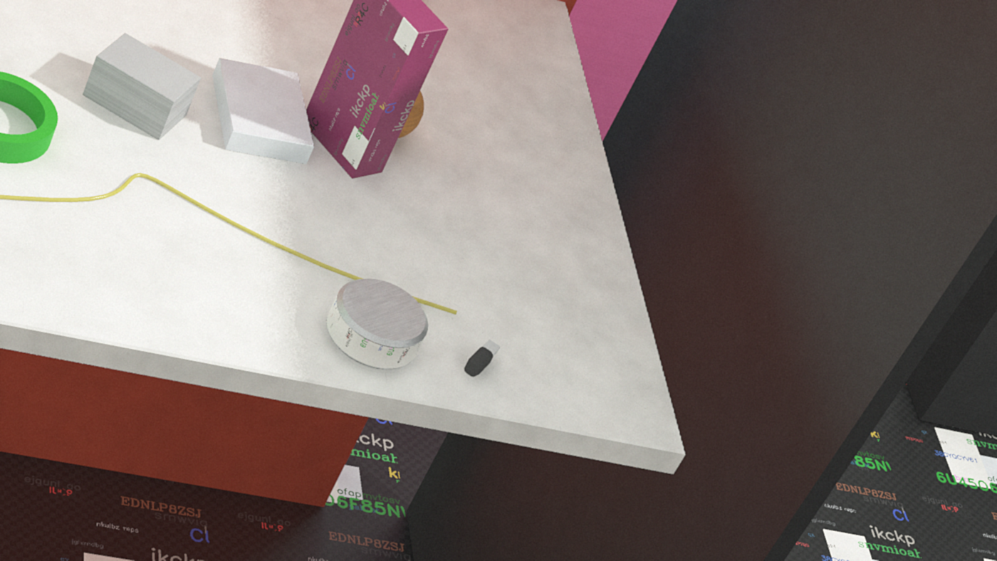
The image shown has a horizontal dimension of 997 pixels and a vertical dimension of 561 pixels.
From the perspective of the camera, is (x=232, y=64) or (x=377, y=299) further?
(x=232, y=64)

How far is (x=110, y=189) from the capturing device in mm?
2132

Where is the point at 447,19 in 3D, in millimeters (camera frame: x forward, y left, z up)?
(2557, 54, 277)

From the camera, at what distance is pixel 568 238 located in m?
2.35

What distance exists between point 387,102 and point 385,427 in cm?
117.5

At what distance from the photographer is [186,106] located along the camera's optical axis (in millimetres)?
2234

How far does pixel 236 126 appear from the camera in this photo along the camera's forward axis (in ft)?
7.32

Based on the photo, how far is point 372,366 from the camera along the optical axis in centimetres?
208.2

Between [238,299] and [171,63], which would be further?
[171,63]

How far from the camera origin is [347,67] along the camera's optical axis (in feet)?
7.40

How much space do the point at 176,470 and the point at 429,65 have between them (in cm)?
103.3

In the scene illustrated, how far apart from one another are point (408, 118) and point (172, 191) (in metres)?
0.27

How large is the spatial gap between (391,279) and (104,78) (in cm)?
32.0

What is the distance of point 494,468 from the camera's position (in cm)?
296.0

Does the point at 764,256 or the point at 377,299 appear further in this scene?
the point at 764,256

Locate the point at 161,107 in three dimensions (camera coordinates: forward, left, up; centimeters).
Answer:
(219.0, 30.6, 15.8)

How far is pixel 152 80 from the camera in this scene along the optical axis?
7.196ft

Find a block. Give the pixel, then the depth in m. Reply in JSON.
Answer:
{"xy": [141, 86], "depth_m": 2.187}
